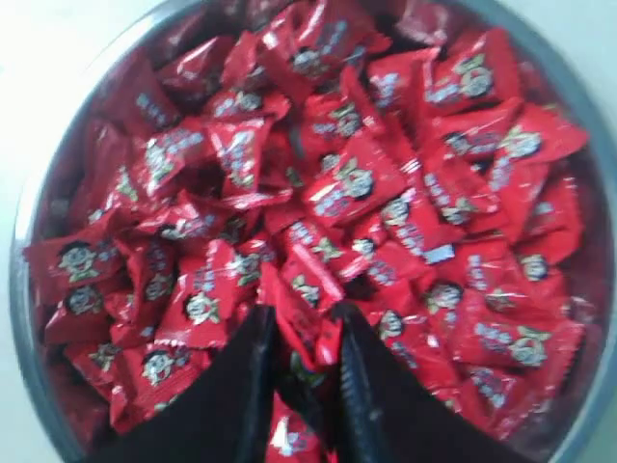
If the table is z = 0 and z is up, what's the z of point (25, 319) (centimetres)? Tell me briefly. Relative to the table, the height of point (25, 319) is 3.6 centimeters.
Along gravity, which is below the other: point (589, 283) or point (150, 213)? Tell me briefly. The one that's lower is point (589, 283).
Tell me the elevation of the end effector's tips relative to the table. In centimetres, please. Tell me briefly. The fingertips are 8.2 centimeters off the table.
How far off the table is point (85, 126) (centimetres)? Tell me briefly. Relative to the table, the height of point (85, 126) is 3.0 centimeters.
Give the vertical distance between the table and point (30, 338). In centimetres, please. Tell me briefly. Point (30, 338) is 3.6 centimeters above the table.
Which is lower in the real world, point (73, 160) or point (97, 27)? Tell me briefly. Of point (73, 160) and point (97, 27), point (97, 27) is lower.
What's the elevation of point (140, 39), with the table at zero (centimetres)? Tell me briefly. Point (140, 39) is 3.1 centimeters above the table.
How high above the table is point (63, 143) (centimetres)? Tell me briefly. Point (63, 143) is 3.3 centimeters above the table.
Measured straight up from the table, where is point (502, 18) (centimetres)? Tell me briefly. Relative to the table, the height of point (502, 18) is 1.9 centimeters.
